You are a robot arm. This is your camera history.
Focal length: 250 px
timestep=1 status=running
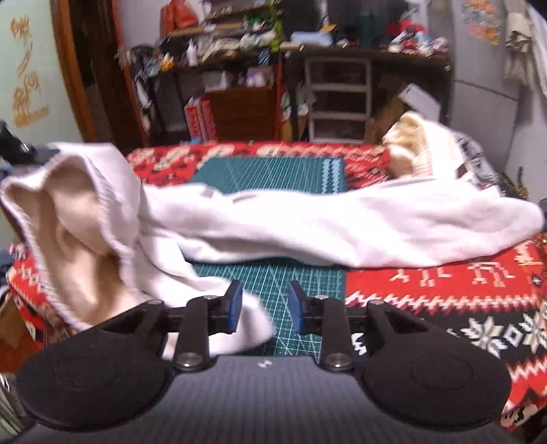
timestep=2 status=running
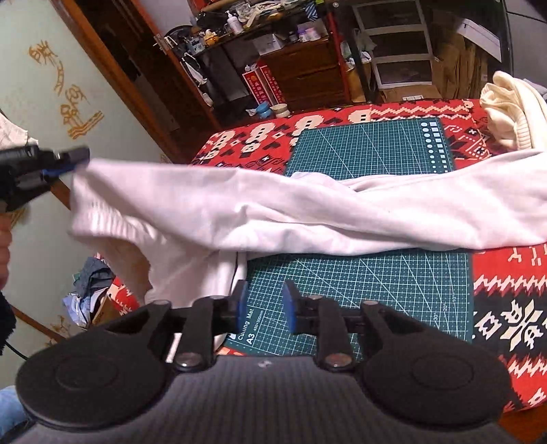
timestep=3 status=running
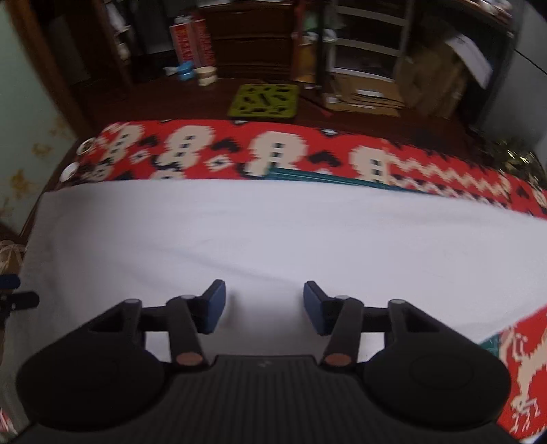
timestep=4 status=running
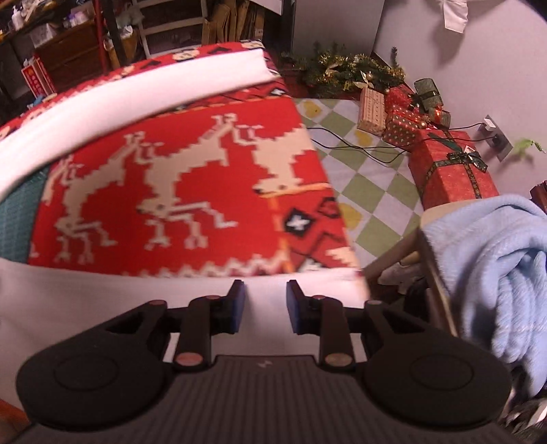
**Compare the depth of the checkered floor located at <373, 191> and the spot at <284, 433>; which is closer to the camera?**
Closer: the spot at <284, 433>

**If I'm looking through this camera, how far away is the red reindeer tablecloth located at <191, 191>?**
19.4 centimetres.

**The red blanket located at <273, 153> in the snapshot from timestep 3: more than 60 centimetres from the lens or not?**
No

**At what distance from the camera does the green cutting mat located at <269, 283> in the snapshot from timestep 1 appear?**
The depth is 28.5 centimetres.

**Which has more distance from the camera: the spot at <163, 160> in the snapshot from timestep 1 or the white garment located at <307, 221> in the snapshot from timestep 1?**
Looks like the spot at <163, 160> in the snapshot from timestep 1.

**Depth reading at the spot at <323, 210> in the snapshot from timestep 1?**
Approximately 30.0 centimetres.

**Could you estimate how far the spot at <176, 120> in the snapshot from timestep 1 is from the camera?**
Maybe 227.8 centimetres.

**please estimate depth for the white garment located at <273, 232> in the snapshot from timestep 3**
Roughly 24.7 centimetres from the viewpoint.

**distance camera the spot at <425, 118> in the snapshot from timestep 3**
I'd say 109.0 centimetres.

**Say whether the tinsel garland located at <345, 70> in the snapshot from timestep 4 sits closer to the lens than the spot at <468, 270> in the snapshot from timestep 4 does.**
No

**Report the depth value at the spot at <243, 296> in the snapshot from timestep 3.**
Depth: 21.7 centimetres.

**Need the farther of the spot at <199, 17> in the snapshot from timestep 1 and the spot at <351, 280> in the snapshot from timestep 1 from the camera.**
The spot at <199, 17> in the snapshot from timestep 1.

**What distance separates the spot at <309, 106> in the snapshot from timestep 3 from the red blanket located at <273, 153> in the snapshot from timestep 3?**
They're about 98.6 centimetres apart.

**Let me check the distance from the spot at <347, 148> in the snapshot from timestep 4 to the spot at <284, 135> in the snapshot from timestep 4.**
79.6 centimetres or so.

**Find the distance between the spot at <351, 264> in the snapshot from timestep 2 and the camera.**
I'd say 30.2 centimetres.

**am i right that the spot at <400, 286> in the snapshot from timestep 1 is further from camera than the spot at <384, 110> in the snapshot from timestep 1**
No

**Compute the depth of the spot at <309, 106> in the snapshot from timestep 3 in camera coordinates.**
Around 113.9 centimetres.

